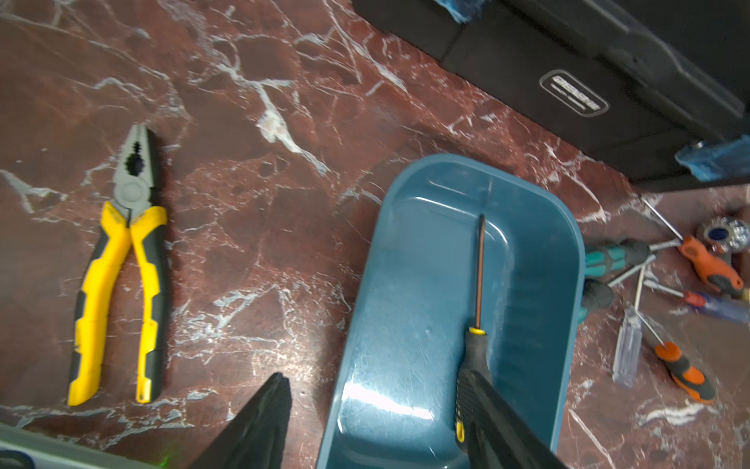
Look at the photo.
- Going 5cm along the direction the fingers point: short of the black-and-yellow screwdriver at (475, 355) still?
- Yes
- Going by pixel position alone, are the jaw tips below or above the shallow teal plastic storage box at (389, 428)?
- In the image, the jaw tips are above the shallow teal plastic storage box at (389, 428).
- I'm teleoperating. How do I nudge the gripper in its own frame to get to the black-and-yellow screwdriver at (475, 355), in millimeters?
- Measured from the fingertips in the gripper's frame, the black-and-yellow screwdriver at (475, 355) lies 87mm to the right, 101mm down and 94mm forward.
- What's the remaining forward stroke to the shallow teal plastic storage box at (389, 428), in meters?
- The shallow teal plastic storage box at (389, 428): 0.066m.
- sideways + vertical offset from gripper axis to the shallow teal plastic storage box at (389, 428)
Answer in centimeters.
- The gripper should go 1.3cm to the right and 15.0cm down.
